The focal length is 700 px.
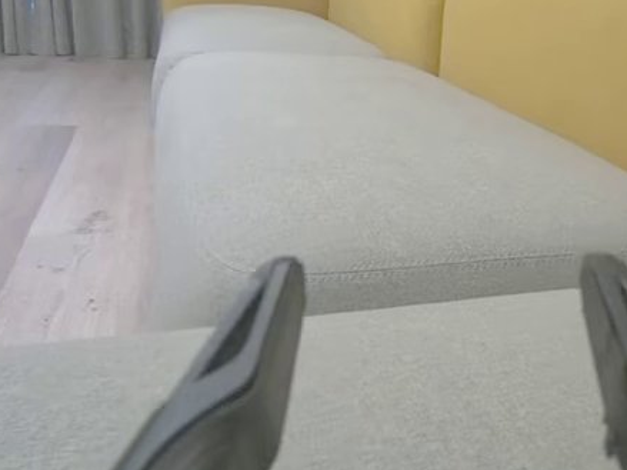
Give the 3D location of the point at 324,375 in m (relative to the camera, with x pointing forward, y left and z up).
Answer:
(0.337, -0.006, -0.066)

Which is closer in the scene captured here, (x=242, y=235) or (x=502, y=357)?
(x=502, y=357)

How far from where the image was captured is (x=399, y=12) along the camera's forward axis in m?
1.824

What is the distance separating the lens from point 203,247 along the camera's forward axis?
608 millimetres

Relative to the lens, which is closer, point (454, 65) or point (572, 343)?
point (572, 343)

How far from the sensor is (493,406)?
30.3cm

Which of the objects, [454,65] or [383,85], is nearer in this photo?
[383,85]

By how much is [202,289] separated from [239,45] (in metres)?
1.095

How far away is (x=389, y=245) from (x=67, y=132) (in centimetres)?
182.0

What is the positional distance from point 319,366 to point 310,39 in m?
1.503

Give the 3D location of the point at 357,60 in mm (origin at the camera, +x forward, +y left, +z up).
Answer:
(1445, -94, 362)

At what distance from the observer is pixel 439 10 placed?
63.35 inches

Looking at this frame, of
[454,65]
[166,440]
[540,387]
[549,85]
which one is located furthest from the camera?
[454,65]

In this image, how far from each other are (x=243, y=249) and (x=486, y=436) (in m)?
0.331

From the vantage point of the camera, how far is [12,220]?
60.53 inches

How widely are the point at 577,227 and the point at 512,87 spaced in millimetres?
685

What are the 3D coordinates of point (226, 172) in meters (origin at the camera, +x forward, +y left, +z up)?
(0.730, 0.085, 0.064)

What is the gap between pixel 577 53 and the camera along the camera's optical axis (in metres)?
1.019

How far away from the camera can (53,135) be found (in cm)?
216.1

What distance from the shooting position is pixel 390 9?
1.899 m

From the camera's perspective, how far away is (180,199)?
742mm

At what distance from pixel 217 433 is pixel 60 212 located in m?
1.602

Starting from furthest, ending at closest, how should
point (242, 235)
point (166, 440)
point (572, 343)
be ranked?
point (242, 235) → point (572, 343) → point (166, 440)
